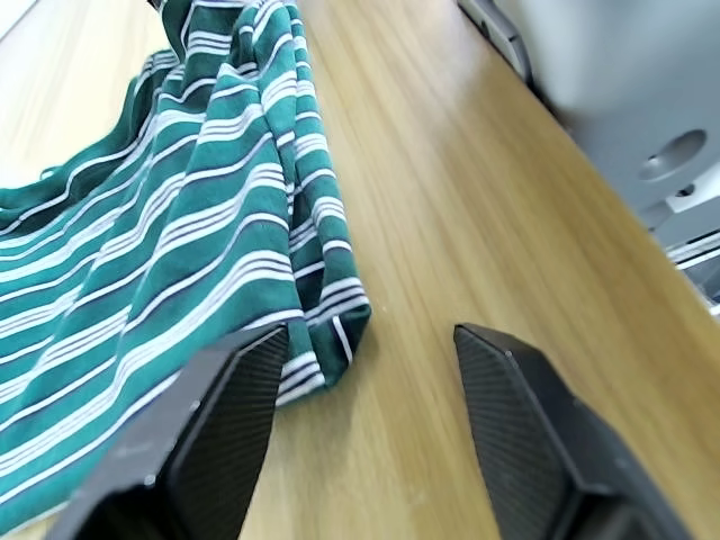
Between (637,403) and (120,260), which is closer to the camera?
(637,403)

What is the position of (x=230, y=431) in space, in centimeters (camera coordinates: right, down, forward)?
(-2.6, 2.7, 6.6)

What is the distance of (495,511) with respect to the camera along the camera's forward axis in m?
0.074

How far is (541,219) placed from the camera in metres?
0.113

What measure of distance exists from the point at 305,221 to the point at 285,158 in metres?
0.033

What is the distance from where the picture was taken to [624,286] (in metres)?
0.098

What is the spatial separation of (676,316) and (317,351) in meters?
0.102

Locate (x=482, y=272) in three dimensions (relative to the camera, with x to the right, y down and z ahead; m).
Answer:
(0.039, -0.007, 0.113)

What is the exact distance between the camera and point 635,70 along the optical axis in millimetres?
107

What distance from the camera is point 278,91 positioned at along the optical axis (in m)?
0.164

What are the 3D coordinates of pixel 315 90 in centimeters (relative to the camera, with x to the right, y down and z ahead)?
(-2.5, -10.3, 17.4)

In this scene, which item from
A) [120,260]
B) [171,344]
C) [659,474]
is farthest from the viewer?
[120,260]

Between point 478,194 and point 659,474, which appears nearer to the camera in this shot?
point 659,474

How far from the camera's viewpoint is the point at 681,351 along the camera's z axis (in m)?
0.089

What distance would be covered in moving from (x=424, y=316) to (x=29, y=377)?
0.607ft

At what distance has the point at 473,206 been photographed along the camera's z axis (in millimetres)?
123

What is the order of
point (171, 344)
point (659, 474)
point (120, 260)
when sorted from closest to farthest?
point (659, 474)
point (171, 344)
point (120, 260)

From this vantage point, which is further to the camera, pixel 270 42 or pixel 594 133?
pixel 270 42

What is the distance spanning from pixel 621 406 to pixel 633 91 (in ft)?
0.342

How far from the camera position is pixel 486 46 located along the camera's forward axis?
14.7 cm

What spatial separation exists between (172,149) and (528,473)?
0.200m

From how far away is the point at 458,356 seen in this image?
10.4 cm

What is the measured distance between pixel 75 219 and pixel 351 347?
208mm
